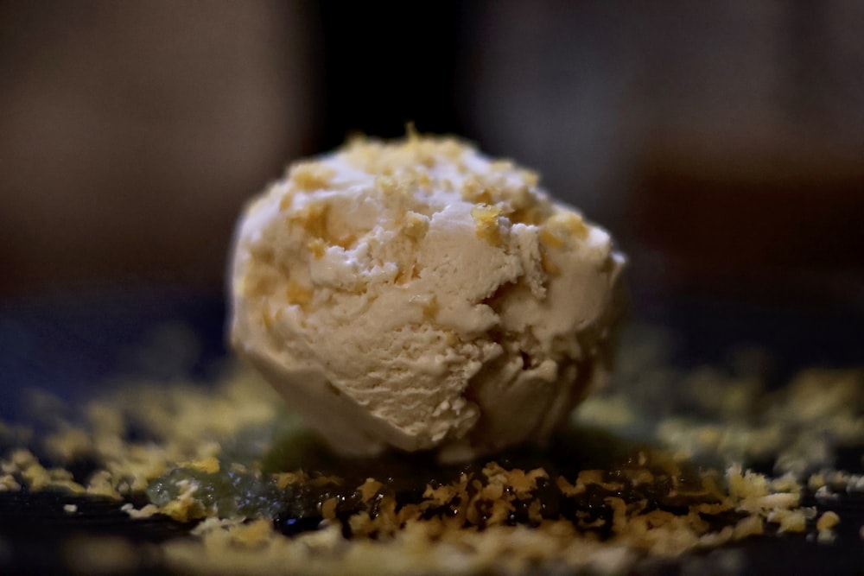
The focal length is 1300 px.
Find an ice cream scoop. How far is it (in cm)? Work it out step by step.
Location: (421, 296)
Edges: (234, 265), (607, 331)
Size in pixels = √((607 - 234)² + (331 - 265)²) = 379 px
Real size ≈ 5.4 cm
Distance from the camera = focal length × real size / size in pixels = 1300 × 5.4 / 379 = 18.5 cm
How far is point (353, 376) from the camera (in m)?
0.182
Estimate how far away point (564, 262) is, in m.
0.187
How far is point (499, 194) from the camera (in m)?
0.192
